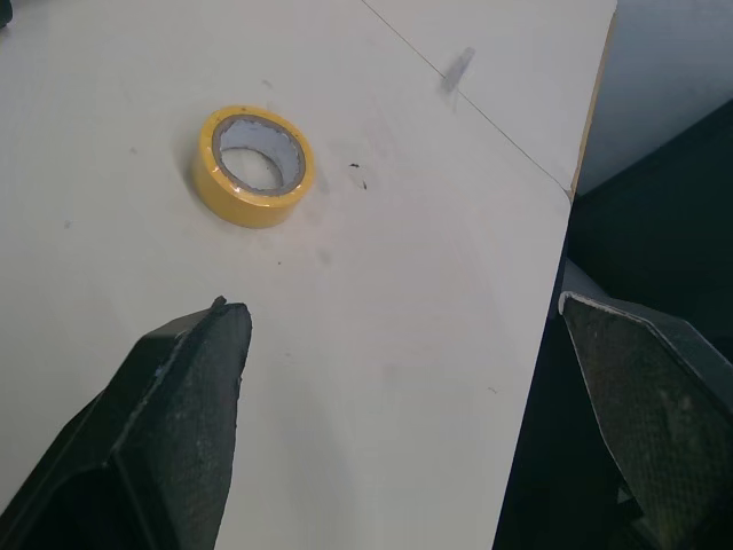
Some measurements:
Input: What's the distance from my viewpoint to the spot at pixel 504,166? In centimeters, please. Number only.
Output: 31.6
Input: Less than 10 centimetres between the lens and the spot at pixel 252,185? Return a boolean.
Output: false
Input: What's the straight distance from the spot at pixel 285,296 over to the spot at pixel 86,225? In centimeters, please. Number only.
Output: 7.4
Input: How far back from the lens is the spot at pixel 260,142? In centimeters, please. Number only.
Output: 18.7
Input: Estimate the camera's range to the spot at pixel 210,440. In centimeters, please. Number only.
Output: 7.2
Input: Report the point-to-point distance between the spot at pixel 260,142 and the spot at pixel 252,185. In centimeters, please. Number only.
Output: 1.9
Input: Which one is farther, camera-wise: the spot at pixel 285,296 or the spot at pixel 86,225?
Output: spot at pixel 285,296
Input: Range to the spot at pixel 464,363? In centimeters, please. Number only.
Output: 22.0
